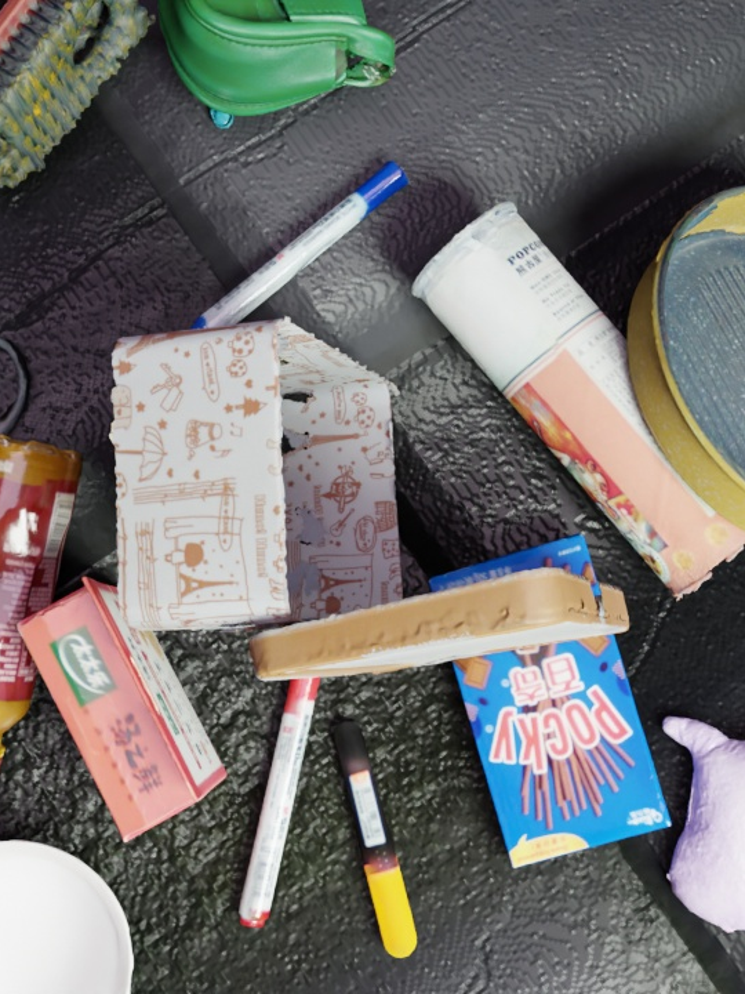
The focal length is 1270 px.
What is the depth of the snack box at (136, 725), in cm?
61.1
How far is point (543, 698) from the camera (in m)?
0.649
